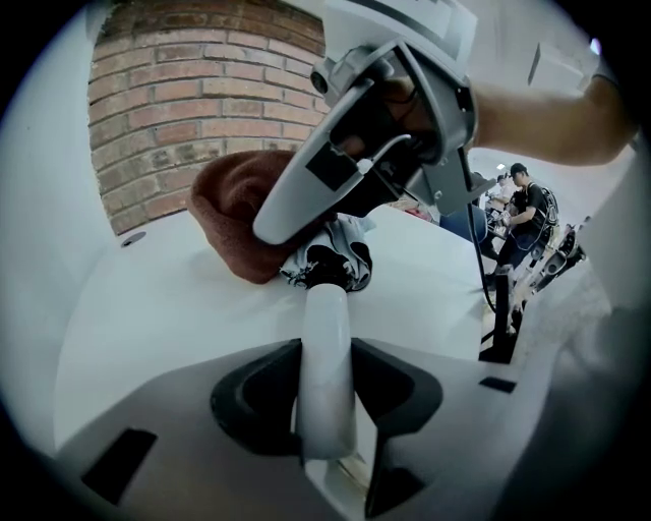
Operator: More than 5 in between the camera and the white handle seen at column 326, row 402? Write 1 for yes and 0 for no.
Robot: 0
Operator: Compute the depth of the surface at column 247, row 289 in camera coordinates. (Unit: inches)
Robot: Seen from the camera, the surface at column 247, row 289 lies at a depth of 6.2 in.
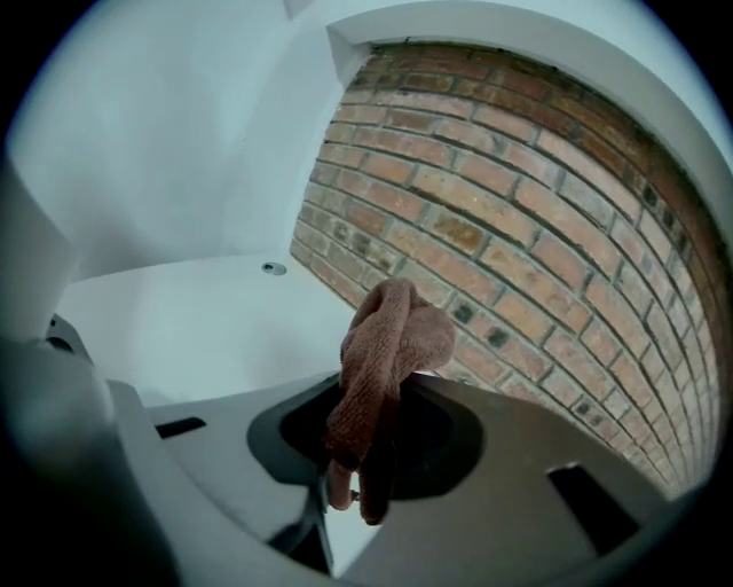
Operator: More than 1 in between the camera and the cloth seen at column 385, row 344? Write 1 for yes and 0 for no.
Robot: 1
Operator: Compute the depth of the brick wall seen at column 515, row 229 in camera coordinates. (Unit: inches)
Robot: Seen from the camera, the brick wall seen at column 515, row 229 lies at a depth of 9.2 in.
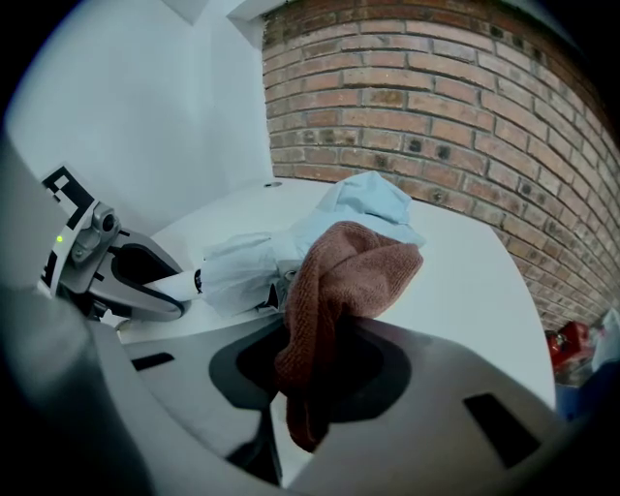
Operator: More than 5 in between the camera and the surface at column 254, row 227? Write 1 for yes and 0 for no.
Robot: 1
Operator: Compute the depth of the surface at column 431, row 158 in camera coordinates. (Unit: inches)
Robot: Seen from the camera, the surface at column 431, row 158 lies at a depth of 11.7 in.
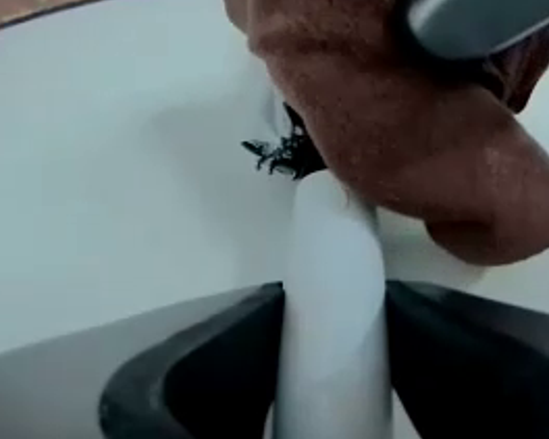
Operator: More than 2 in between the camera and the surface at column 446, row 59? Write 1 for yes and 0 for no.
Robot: 1
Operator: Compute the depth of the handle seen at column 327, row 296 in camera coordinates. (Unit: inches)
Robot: Seen from the camera, the handle seen at column 327, row 296 lies at a depth of 3.2 in.
